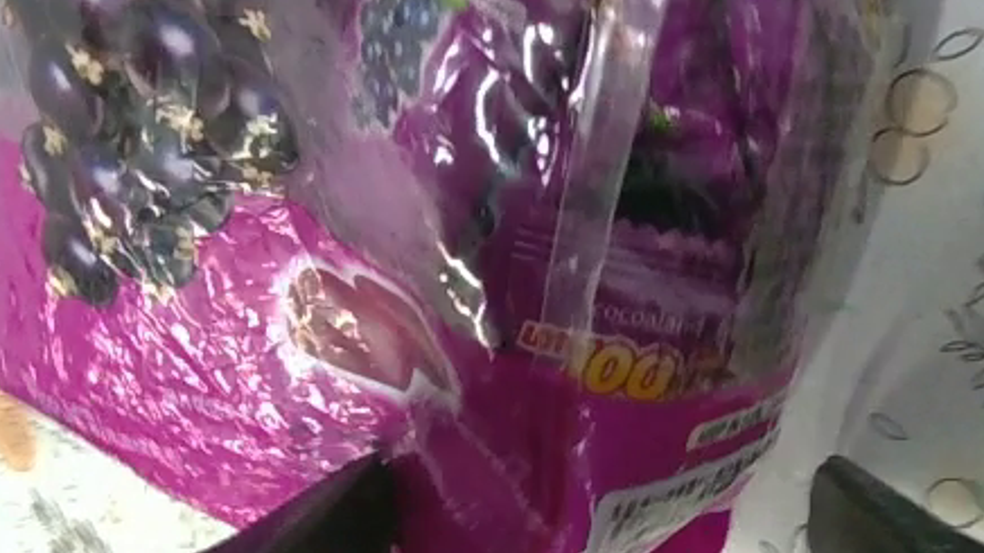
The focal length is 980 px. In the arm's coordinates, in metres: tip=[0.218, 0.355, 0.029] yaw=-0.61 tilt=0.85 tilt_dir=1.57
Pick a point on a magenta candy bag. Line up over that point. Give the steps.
Magenta candy bag: pixel (425, 66)
Where the gripper would land: (599, 480)
Error right in the picture ≈ 0.008 m (as if seen from straight overhead; perspective puts the point's pixel left of the landing spot)
Error up in the picture ≈ 0.058 m
Picture right, in the arm's axes = (cos(yaw), sin(yaw)) = (cos(-0.61), sin(-0.61)) = (0.820, -0.573)
Picture up, in the arm's axes = (-sin(yaw), cos(yaw)) = (0.573, 0.820)
Move = error right × picture right + error up × picture up = 0.008 × (0.820, -0.573) + 0.058 × (0.573, 0.820) = (0.040, 0.043) m
Target = tip + move = (0.218, 0.355) + (0.040, 0.043) = (0.258, 0.398) m
Distance to move = √(0.040² + 0.043²) = 0.059 m
Already lined up (within 0.02 m)? 0.059 ≥ 0.02, so no
